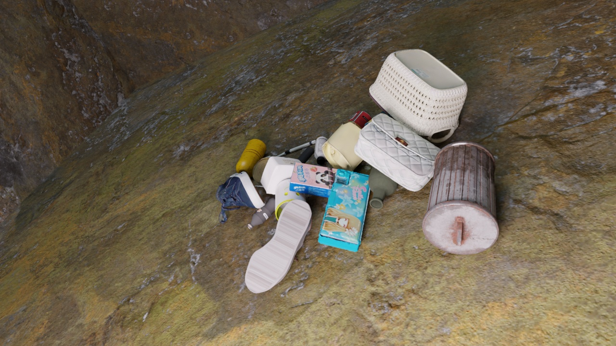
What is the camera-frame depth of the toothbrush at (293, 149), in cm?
146.2
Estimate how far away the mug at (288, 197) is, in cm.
116.1
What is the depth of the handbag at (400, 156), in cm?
103.3
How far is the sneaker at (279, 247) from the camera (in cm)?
104.0
